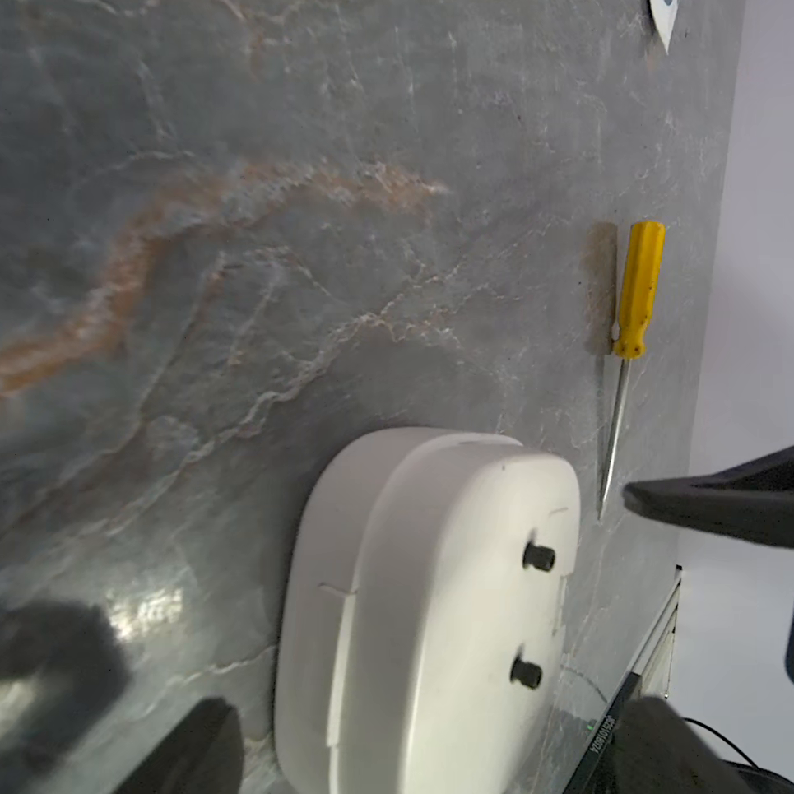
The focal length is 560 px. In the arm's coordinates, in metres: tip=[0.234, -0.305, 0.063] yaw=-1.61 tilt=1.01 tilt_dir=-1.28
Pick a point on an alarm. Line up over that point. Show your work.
Alarm: pixel (428, 652)
Going straight down, the gripper lands at: (243, 638)
Error right in the picture ~ 0.013 m
Error up in the picture ~ 0.004 m
Picture right, in the arm's axes = (cos(yaw), sin(yaw)) = (cos(-1.61), sin(-1.61)) = (-0.039, -0.999)
Picture up, in the arm's axes = (-sin(yaw), cos(yaw)) = (0.999, -0.039)
Move = error right * picture right + error up * picture up = 0.013 * (-0.039, -0.999) + 0.004 * (0.999, -0.039) = (0.003, -0.013) m
Target = tip + move = (0.234, -0.305) + (0.003, -0.013) = (0.237, -0.318) m
Distance to move = sqrt(0.003**2 + (-0.013)**2) = 0.013 m
Already lined up (within 0.02 m)? 0.013 < 0.02, so yes
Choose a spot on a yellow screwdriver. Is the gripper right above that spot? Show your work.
Yellow screwdriver: pixel (638, 285)
Going straight down, the gripper lands at: (243, 638)
Error right in the picture ~ 0.243 m
Error up in the picture ~ 0.074 m
Picture right, in the arm's axes = (cos(yaw), sin(yaw)) = (cos(-1.61), sin(-1.61)) = (-0.039, -0.999)
Picture up, in the arm's axes = (-sin(yaw), cos(yaw)) = (0.999, -0.039)
Move = error right * picture right + error up * picture up = 0.243 * (-0.039, -0.999) + 0.074 * (0.999, -0.039) = (0.064, -0.246) m
Target = tip + move = (0.234, -0.305) + (0.064, -0.246) = (0.298, -0.551) m
Distance to move = sqrt(0.064**2 + (-0.246)**2) = 0.254 m
Lined up (within 0.02 m)? 0.254 >= 0.02, so no
